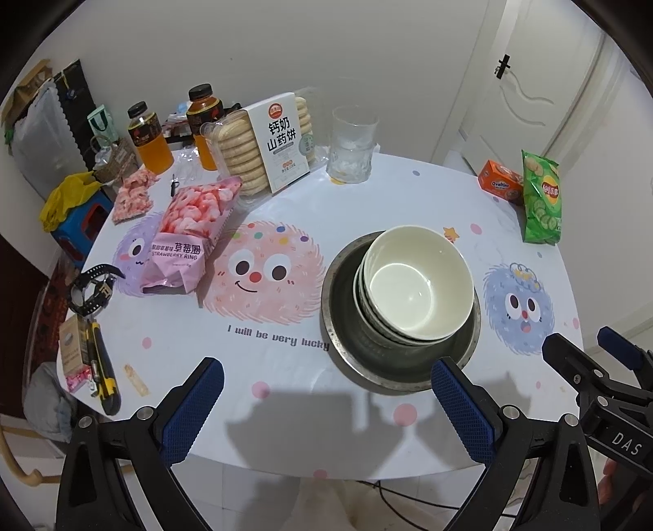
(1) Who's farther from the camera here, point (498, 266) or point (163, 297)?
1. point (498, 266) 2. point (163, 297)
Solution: 1.
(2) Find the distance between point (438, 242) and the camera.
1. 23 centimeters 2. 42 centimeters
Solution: 1.
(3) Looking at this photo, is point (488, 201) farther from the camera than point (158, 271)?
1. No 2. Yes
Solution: 2.
